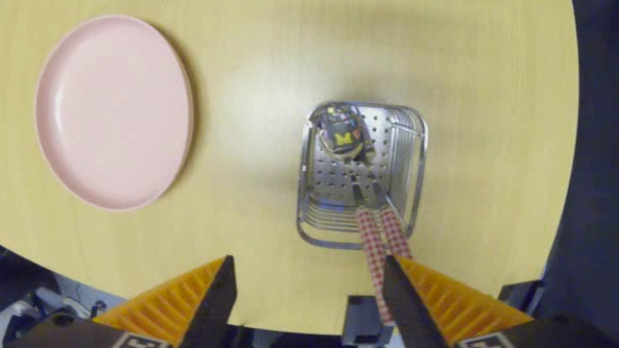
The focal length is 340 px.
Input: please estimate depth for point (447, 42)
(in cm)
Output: 26.9 cm
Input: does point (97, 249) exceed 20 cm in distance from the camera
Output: yes
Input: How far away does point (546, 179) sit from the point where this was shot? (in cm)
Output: 29.1 cm
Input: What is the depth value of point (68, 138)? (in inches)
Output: 11.9 in
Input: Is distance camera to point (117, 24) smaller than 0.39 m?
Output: yes
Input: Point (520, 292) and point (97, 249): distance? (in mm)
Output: 497 mm
